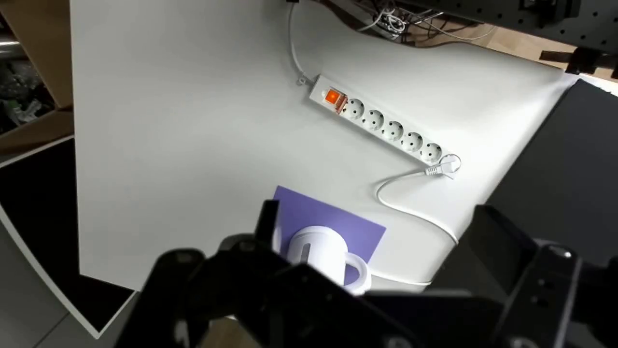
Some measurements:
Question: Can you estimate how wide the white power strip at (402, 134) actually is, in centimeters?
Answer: Approximately 5.1 centimeters.

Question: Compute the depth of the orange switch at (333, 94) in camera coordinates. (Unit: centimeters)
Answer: Approximately 65.9 centimeters.

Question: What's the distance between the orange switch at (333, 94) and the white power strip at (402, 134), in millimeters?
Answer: ~152 millimeters

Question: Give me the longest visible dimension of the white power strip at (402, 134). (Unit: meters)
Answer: I'd put the white power strip at (402, 134) at 0.287 meters.

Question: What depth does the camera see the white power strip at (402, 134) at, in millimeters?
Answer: About 680 millimeters from the camera.

